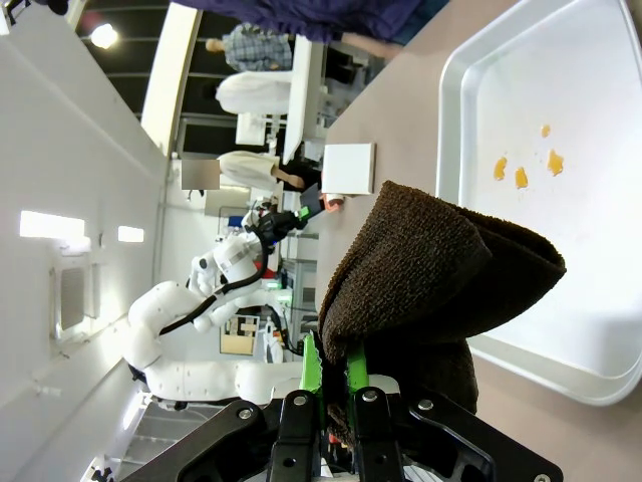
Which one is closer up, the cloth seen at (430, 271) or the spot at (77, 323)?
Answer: The cloth seen at (430, 271)
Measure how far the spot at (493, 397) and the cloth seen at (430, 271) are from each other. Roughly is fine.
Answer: 0.3 metres
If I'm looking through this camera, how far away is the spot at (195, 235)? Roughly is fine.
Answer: 5.4 metres
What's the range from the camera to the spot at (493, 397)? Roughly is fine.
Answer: 0.3 metres
